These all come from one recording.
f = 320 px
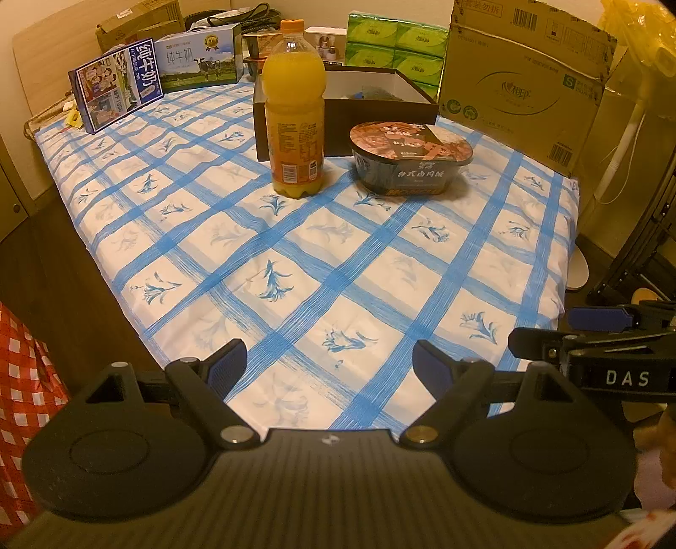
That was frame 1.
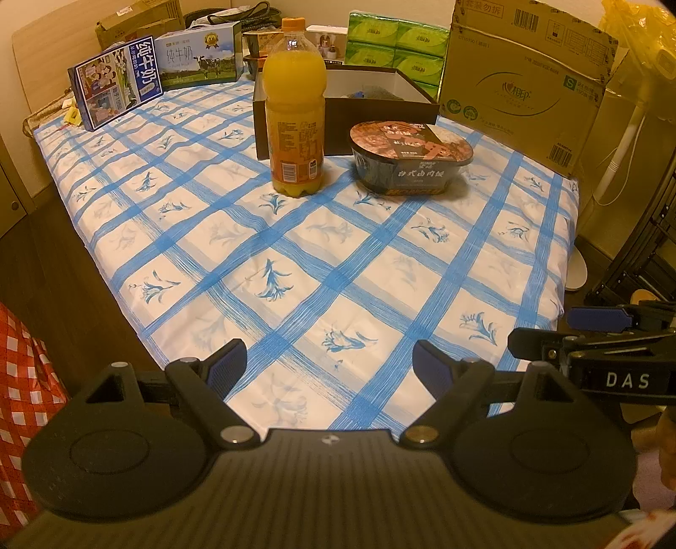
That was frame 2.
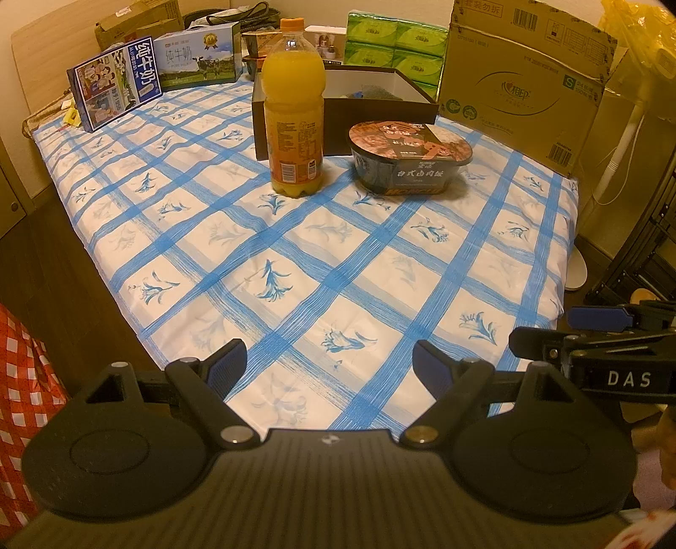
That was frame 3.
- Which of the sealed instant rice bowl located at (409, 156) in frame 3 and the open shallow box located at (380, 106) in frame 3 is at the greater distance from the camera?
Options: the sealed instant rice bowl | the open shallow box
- the open shallow box
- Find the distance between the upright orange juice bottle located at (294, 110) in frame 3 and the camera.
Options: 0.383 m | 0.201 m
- 0.383 m
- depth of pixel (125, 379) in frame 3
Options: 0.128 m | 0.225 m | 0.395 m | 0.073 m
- 0.073 m
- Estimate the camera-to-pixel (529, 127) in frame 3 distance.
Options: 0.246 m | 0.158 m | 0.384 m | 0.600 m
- 0.600 m
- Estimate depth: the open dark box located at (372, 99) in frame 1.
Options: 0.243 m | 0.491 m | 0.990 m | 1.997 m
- 0.491 m
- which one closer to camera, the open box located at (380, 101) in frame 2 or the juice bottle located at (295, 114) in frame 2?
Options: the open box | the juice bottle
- the juice bottle
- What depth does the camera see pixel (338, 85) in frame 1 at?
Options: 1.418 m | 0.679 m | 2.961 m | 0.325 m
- 0.679 m
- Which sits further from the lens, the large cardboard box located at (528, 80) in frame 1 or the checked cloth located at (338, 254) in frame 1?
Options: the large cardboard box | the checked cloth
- the large cardboard box
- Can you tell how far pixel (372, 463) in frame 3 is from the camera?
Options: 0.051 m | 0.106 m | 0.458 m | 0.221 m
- 0.051 m
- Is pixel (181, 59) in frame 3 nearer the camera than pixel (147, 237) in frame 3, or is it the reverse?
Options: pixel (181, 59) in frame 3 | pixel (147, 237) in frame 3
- pixel (147, 237) in frame 3
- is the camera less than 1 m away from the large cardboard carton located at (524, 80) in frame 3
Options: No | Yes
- Yes
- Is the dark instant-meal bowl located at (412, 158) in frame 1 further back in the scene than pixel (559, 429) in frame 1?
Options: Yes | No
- Yes
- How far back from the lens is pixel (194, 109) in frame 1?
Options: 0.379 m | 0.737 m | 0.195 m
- 0.737 m
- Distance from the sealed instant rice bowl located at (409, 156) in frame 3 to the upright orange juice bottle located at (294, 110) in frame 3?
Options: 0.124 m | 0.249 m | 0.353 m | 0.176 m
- 0.176 m
